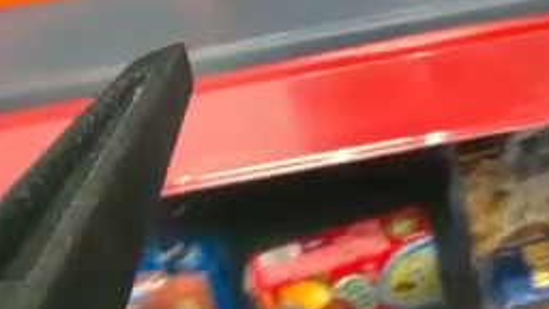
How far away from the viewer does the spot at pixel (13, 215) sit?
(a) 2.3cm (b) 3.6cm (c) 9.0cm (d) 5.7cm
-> (c) 9.0cm
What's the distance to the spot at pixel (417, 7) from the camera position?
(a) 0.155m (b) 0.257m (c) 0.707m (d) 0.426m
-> (b) 0.257m
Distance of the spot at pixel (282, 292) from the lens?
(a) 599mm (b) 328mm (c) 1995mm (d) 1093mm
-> (a) 599mm
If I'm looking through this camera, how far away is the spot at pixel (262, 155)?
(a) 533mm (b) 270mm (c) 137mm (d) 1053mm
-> (b) 270mm
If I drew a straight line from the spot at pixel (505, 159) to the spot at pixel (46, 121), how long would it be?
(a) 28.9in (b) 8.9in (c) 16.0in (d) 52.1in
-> (c) 16.0in
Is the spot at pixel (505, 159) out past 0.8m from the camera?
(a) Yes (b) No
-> (b) No
